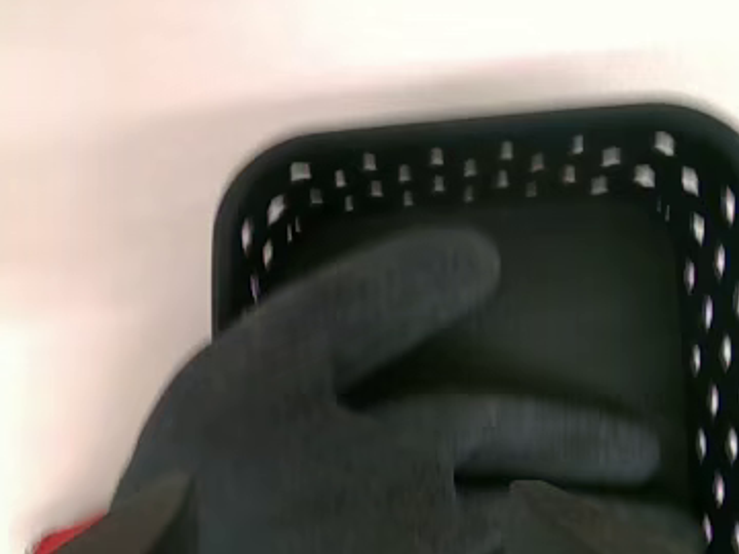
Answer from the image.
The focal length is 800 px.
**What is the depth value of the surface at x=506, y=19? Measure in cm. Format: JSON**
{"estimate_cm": 27.1}

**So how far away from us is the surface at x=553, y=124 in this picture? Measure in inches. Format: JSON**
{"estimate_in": 8.0}

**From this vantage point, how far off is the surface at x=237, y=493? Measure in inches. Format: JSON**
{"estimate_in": 7.0}

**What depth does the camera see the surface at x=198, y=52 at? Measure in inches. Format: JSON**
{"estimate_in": 11.1}

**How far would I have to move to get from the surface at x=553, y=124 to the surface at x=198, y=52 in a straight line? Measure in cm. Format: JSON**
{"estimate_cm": 13.7}

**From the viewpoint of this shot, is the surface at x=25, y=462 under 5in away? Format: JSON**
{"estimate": false}

